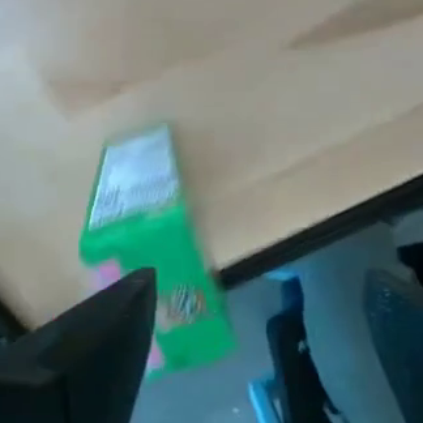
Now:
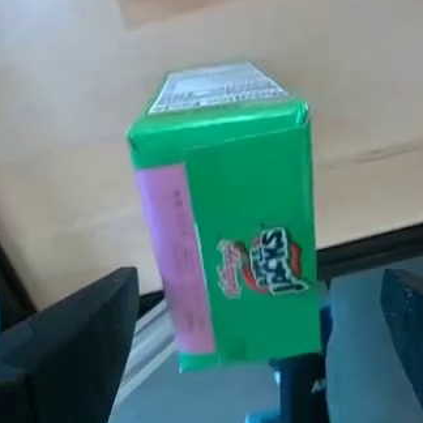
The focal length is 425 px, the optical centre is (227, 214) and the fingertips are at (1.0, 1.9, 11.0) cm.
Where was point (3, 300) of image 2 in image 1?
[9, 337]
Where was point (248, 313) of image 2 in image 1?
[179, 338]
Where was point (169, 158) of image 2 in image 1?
[107, 254]
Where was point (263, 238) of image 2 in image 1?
[178, 291]
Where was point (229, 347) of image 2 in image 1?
[174, 361]
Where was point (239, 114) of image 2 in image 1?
[145, 224]
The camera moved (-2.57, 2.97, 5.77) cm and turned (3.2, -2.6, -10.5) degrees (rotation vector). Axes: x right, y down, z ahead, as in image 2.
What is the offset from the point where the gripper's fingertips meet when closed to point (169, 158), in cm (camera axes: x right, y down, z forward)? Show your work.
In image 1: (107, 254)
Lens distortion: small
With the camera's turn undone = (107, 254) rotated by (-3.2, 2.6, 10.5) degrees = (120, 257)
Shift in y = 257 - 158 = 99 px
Pixels from centre = 257 - 214 = 43 px
Depth = (focal length · move down - pixels from centre · move ahead) / shift = (425 · 2.97 - 43 · 5.77) / 99 = (1262.25 - 248.11) / 99 = 1014.14 / 99 = 10.2 cm
Right of the camera = (x - centre x) · depth / focal length = (169 - 227) · 10.2 / 425 = -1.4 cm
Down from the camera = (y - centre y) · depth / focal length = (158 - 214) · 10.2 / 425 = -1.3 cm
Offset = (right, down, depth) - fingertips = (-1.4, -1.3, 10.2) - (1.0, 1.9, 11.0) = (-2.4, -3.2, -0.8) cm
If I closed now, would that point be between the fingertips? no
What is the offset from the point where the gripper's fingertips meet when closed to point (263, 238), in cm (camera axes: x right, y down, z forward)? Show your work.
In image 1: (178, 291)
Lens distortion: small
With the camera's turn undone = (178, 291) rotated by (-3.2, 2.6, 10.5) degrees = (181, 307)
Shift in x = 181 - 263 = -82 px
Pixels from centre = 181 - 227 = -46 px
Depth = (focal length · move right - pixels from centre · move ahead) / shift = (425 · (-2.57) - (-46) · 5.77) / (-82) = (-1092.25 - (-265.42)) / (-82) = -826.83 / (-82) = 10.1 cm
Right of the camera = (x - centre x) · depth / focal length = (263 - 227) · 10.1 / 425 = 0.9 cm
Down from the camera = (y - centre y) · depth / focal length = (238 - 214) · 10.1 / 425 = 0.6 cm
Offset = (right, down, depth) - fingertips = (0.9, 0.6, 10.1) - (1.0, 1.9, 11.0) = (-0.1, -1.3, -0.9) cm
If I closed now, would that point be between the fingertips? maybe
